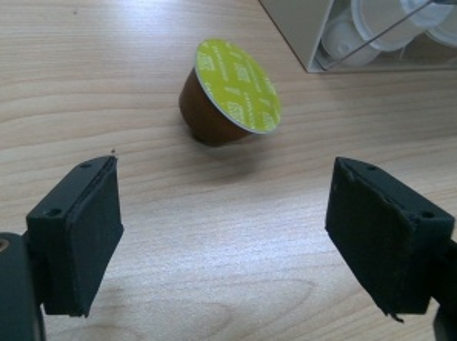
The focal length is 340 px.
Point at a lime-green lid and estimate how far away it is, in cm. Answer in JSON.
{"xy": [236, 83], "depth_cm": 15.7}
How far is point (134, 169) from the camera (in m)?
0.16
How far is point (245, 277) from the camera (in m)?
0.14
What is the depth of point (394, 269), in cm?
7.8
